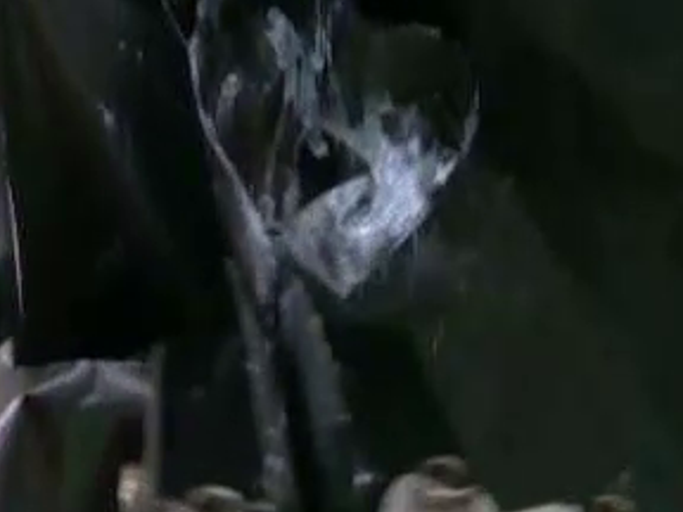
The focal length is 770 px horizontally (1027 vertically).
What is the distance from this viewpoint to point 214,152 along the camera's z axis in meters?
0.13

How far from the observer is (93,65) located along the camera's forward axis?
0.12 meters

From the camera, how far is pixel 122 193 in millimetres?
125

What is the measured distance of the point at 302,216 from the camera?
0.411 ft

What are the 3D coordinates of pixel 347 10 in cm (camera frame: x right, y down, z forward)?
(0.0, -2.9, 12.8)

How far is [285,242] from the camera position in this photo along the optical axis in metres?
0.12

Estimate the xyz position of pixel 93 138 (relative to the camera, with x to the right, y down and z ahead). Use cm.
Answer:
(-4.1, -1.5, 12.2)

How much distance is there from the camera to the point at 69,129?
121 mm

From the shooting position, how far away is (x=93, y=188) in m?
0.12

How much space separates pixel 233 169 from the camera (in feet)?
0.41

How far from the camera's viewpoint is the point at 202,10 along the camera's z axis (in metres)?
0.12

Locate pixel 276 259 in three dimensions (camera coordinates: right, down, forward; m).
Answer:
(-0.011, 0.000, 0.124)
